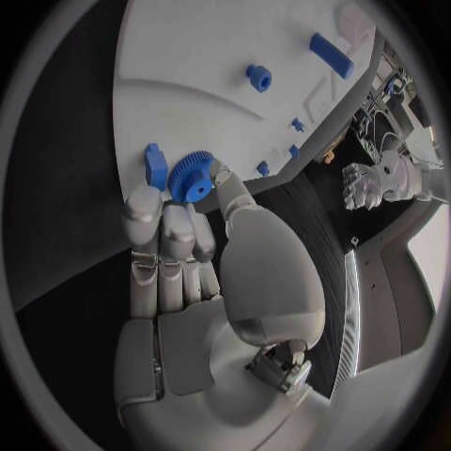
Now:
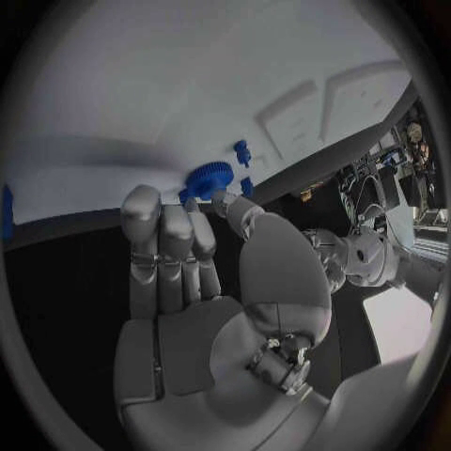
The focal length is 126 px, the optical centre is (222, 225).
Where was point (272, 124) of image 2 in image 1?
[311, 104]
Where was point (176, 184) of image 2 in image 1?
[259, 157]
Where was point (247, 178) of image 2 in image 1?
[294, 145]
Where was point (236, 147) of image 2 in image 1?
[293, 123]
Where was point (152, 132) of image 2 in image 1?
[266, 119]
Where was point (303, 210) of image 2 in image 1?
[329, 173]
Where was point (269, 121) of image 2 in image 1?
[310, 103]
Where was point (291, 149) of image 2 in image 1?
[319, 115]
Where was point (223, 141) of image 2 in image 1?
[288, 120]
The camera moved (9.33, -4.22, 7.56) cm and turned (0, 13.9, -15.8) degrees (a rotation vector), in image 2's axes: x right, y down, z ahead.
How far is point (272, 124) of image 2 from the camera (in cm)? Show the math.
In image 1: (311, 104)
Lens distortion: too large to triangulate
Depth by eye ~ 8.7 cm
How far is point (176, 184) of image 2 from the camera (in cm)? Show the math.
In image 1: (259, 157)
Lens distortion: too large to triangulate
Depth by eye ~ 14.4 cm
